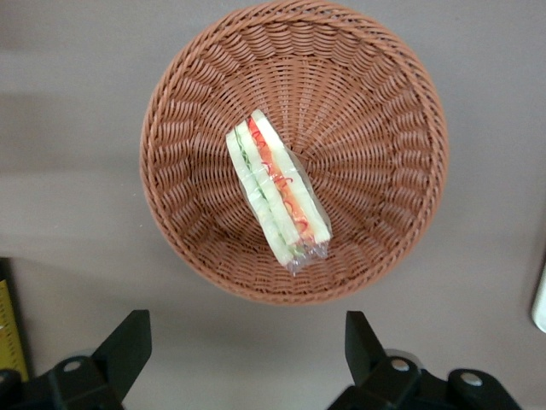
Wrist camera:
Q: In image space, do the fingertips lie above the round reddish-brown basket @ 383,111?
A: no
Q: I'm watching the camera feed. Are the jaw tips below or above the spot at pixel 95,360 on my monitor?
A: above
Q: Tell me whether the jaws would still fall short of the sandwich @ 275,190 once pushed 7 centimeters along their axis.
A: yes
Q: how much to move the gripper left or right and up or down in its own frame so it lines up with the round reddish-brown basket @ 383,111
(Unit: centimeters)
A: right: 12.4 centimeters / up: 12.2 centimeters
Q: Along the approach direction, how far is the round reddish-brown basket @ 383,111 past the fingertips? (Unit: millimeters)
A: 196 millimeters
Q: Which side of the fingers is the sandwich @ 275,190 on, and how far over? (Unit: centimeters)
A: right: 1.3 centimeters
